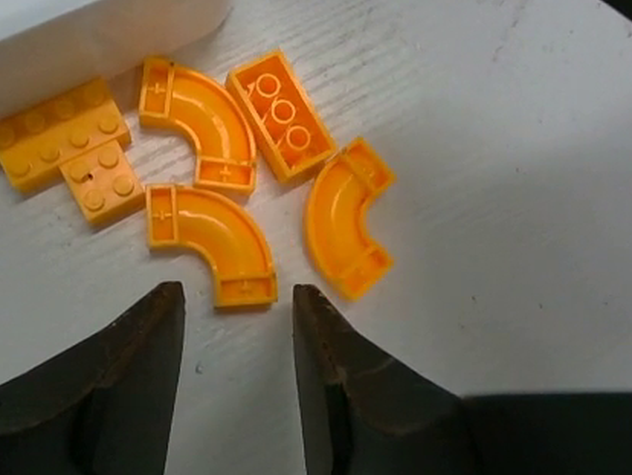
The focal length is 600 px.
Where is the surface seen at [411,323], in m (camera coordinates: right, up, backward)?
(0.026, -0.024, -0.169)

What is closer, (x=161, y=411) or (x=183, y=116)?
(x=161, y=411)

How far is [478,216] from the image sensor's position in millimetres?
178

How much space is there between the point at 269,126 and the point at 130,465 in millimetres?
95

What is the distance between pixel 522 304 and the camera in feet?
0.584

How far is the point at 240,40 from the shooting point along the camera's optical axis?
16.6cm

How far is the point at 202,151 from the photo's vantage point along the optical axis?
15.5 cm

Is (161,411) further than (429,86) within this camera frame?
No

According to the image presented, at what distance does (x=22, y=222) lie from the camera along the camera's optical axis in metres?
0.147

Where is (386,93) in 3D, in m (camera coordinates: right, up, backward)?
(0.020, 0.042, -0.176)

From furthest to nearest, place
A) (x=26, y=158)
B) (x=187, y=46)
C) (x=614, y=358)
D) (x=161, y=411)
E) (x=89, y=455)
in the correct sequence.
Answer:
1. (x=614, y=358)
2. (x=187, y=46)
3. (x=26, y=158)
4. (x=161, y=411)
5. (x=89, y=455)

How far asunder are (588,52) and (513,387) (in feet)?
0.351

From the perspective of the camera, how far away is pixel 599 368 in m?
0.181

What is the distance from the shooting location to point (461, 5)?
0.185 meters

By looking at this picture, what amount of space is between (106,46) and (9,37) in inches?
1.05

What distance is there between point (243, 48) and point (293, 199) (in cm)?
4.5

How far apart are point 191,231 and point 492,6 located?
0.382ft

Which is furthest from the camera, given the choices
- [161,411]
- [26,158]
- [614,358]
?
[614,358]

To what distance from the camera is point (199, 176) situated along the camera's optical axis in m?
0.151

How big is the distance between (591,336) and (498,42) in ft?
0.304

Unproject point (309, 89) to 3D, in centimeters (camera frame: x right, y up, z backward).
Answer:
(-0.2, 4.2, -17.0)

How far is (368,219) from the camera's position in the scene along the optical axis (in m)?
0.169
